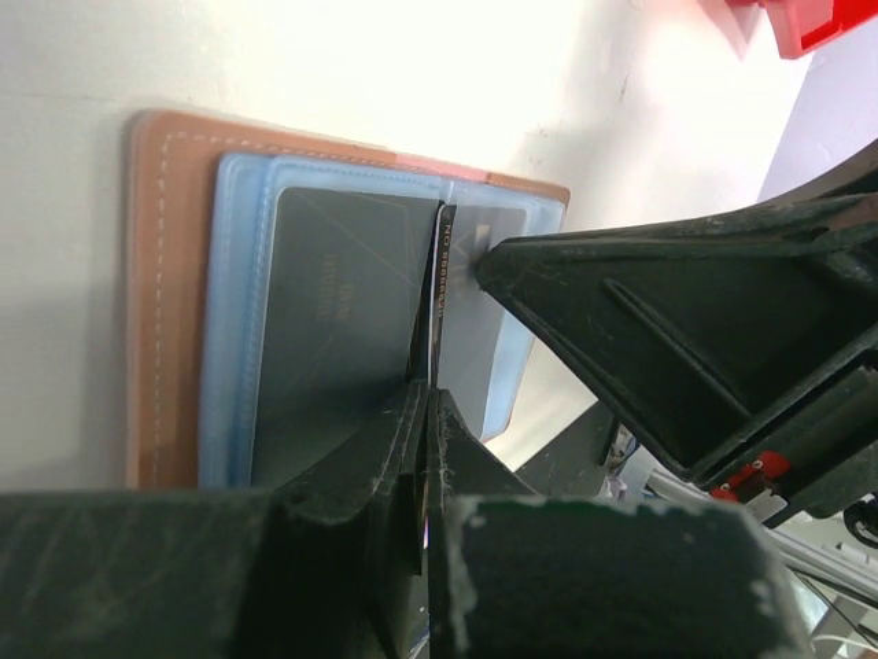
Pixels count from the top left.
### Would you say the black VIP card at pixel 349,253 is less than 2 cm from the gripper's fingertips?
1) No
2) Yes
1)

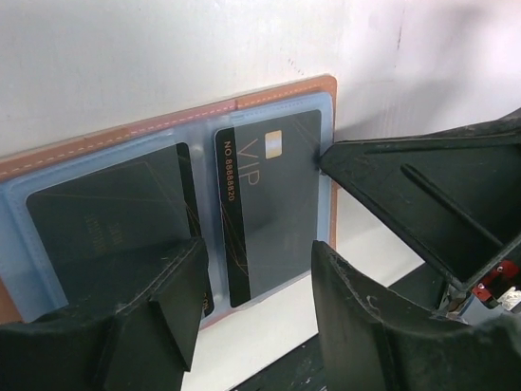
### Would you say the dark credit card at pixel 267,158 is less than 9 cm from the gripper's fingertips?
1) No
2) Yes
2)

